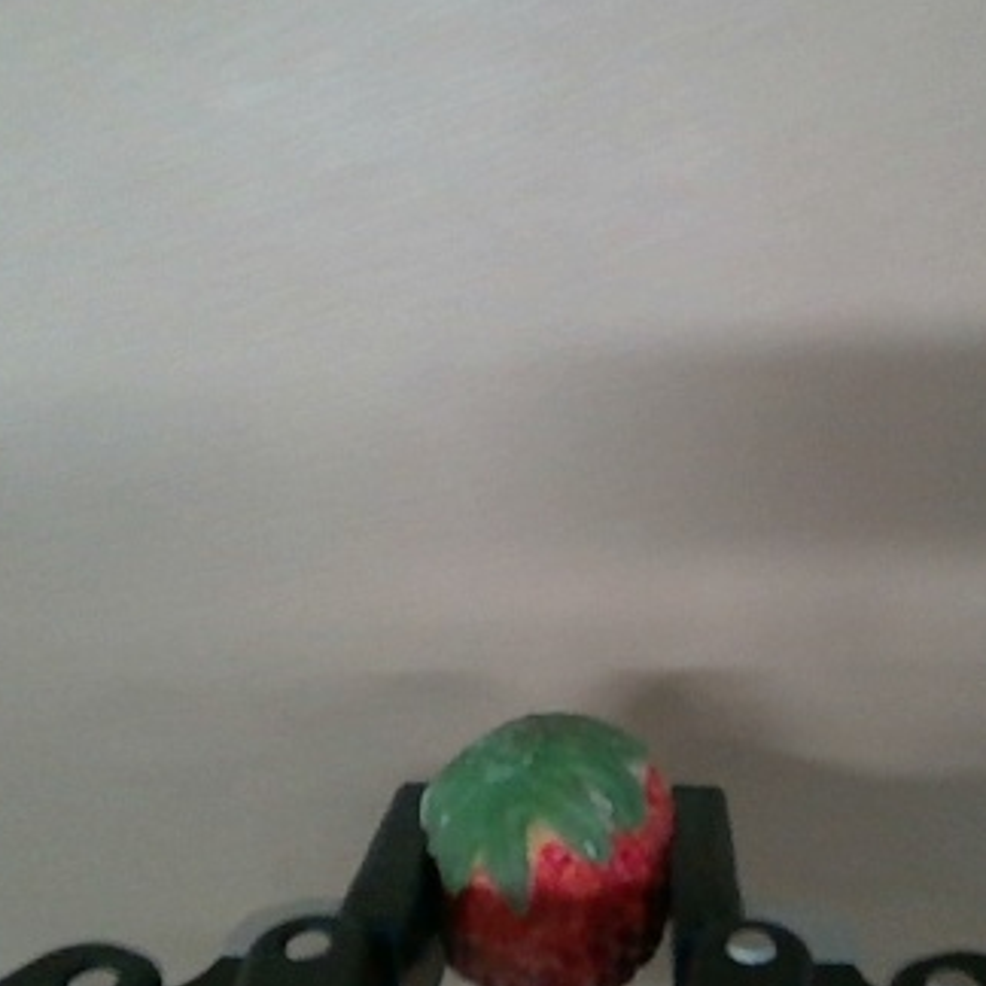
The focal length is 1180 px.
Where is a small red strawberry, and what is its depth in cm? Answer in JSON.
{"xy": [552, 820], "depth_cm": 12.4}
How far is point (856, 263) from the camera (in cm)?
16.1
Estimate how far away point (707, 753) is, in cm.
17.5
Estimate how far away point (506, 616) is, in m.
0.176
